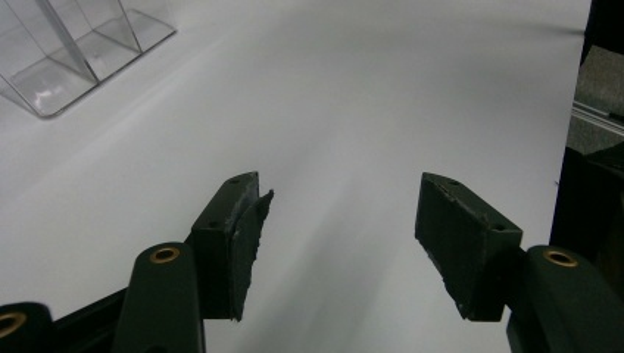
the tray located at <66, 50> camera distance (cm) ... 20.4
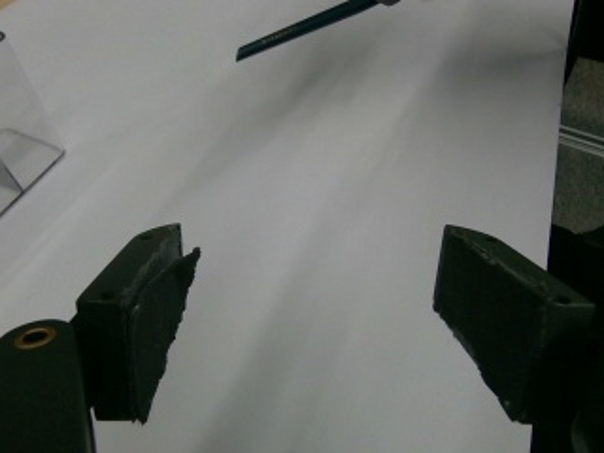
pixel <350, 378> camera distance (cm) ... 20.6
